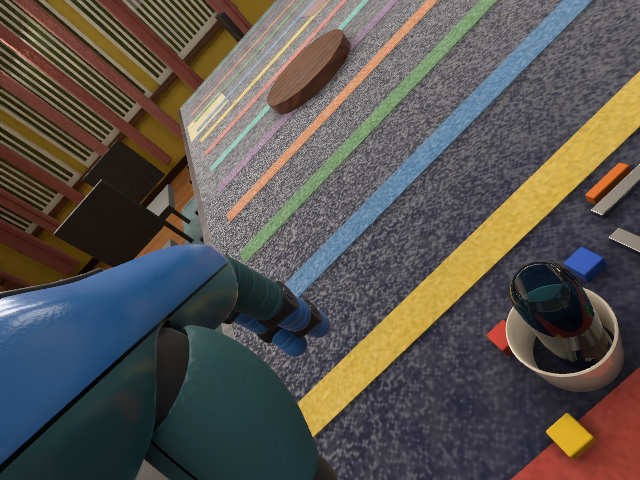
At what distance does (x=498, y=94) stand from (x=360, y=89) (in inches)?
20.80

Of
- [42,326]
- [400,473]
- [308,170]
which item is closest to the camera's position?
[42,326]

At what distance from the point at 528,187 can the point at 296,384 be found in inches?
19.66

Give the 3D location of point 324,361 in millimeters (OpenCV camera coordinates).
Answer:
(8, 210, 673)

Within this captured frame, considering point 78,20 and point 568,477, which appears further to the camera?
point 78,20

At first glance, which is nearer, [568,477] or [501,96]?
[568,477]

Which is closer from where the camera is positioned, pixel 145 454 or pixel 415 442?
pixel 145 454

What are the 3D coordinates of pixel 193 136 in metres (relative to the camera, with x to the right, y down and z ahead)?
(-0.792, -0.648, 2.439)

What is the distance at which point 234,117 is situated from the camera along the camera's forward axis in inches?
80.11

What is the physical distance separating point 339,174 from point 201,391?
944mm

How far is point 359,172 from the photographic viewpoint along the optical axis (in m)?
0.940

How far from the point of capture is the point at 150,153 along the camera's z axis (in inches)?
197.09

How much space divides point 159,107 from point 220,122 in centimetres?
316.3

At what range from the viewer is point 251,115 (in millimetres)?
1844

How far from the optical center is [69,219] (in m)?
2.478

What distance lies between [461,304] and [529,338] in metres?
0.111

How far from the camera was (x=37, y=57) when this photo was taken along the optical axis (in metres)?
4.186

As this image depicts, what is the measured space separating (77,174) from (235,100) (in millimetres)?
3758

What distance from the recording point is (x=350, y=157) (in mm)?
1008

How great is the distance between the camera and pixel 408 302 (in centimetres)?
62.1

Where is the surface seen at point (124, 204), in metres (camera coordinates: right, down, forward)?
(-1.281, -0.233, 2.551)

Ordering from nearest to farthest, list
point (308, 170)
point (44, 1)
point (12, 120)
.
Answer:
point (308, 170)
point (44, 1)
point (12, 120)

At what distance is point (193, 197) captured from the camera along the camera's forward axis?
13.975 ft
